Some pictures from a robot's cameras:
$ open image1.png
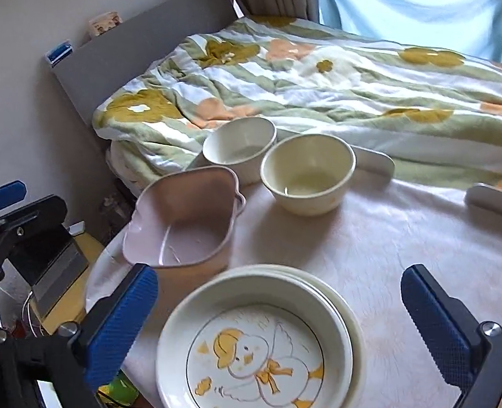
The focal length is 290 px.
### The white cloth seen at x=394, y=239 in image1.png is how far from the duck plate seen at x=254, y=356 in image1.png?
Around 7.4 inches

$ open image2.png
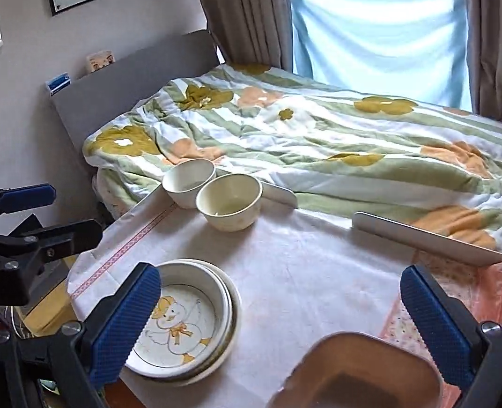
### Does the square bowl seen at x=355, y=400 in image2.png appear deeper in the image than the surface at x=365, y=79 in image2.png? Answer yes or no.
No

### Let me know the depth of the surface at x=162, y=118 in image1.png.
Around 33.2 inches

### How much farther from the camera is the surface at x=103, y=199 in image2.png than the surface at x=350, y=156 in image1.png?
26.9 inches

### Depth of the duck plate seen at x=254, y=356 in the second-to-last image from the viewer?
Around 9.5 inches

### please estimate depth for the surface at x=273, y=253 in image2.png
Around 16.4 inches

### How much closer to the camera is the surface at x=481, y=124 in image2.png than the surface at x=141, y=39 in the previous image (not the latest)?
9.1 inches

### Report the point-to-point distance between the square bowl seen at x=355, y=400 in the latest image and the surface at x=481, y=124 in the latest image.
Around 42.6 inches

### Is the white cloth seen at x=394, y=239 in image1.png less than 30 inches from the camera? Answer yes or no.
Yes

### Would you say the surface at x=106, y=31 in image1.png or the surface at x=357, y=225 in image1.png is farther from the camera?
The surface at x=106, y=31 in image1.png

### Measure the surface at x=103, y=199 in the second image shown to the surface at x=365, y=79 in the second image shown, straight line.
Around 53.2 inches

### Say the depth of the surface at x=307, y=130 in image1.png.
Around 27.6 inches

